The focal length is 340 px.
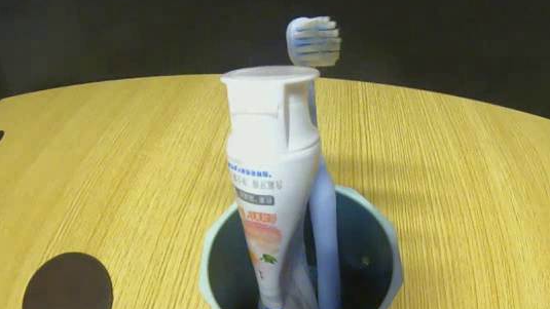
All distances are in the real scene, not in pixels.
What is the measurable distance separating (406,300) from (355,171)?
13.7 centimetres

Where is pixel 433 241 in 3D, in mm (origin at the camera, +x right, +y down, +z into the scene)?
(124, 71, 236)

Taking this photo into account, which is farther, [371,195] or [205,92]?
[205,92]

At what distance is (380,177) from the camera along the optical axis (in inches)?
11.46

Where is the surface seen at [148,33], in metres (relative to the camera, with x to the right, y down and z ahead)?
(-0.168, -0.201, 0.420)

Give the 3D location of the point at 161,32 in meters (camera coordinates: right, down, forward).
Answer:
(-0.148, -0.197, 0.416)

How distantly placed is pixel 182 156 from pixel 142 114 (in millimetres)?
117

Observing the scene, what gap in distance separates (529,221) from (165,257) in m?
0.320

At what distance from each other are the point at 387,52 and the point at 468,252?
0.272 metres

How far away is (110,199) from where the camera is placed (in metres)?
0.287

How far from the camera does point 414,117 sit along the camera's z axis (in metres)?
0.354

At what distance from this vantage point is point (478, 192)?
0.271 metres

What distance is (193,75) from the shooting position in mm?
458

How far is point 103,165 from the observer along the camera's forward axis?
1.070ft

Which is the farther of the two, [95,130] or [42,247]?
[95,130]

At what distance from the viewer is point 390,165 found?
0.301 meters

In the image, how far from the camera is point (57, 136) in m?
0.383

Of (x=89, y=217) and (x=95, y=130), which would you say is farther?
(x=95, y=130)

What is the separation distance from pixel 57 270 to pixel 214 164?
0.587 feet

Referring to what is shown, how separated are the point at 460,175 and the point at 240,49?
305mm

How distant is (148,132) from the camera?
36.1 cm
